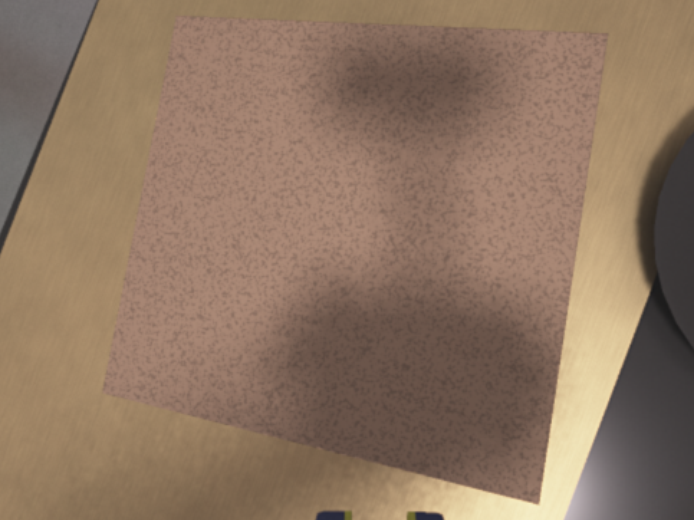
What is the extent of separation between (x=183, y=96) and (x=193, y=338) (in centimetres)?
12.0

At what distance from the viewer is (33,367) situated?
10.81 inches

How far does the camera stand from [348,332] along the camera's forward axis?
0.211 metres

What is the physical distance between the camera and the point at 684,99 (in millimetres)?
205

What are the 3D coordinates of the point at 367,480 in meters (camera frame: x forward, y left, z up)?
(0.224, -0.009, -0.103)

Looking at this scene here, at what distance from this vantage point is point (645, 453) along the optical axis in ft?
0.649

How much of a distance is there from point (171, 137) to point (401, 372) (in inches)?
6.31

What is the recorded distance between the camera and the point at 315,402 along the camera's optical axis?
8.35 inches

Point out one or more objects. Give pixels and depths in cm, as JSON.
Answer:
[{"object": "box", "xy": [364, 239], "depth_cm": 21.3}]

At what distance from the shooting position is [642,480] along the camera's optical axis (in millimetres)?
197

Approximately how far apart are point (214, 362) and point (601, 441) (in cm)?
17.4

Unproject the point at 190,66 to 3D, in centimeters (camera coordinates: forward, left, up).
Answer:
(24.2, 7.9, 9.7)

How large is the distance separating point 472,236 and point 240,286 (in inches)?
4.24

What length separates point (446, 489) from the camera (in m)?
0.216

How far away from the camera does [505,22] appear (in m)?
0.227
